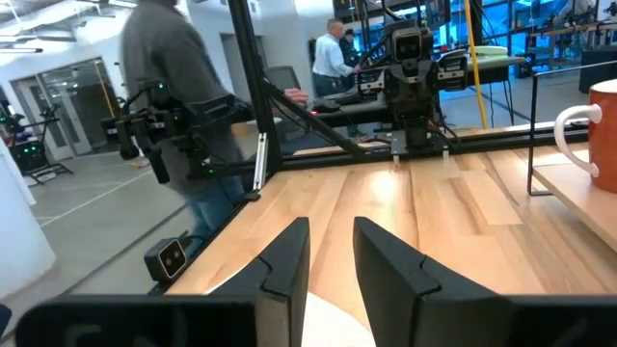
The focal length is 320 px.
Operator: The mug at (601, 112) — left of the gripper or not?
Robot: no
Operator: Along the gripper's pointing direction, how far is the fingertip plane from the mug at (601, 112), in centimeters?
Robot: Roughly 25.3 centimeters.
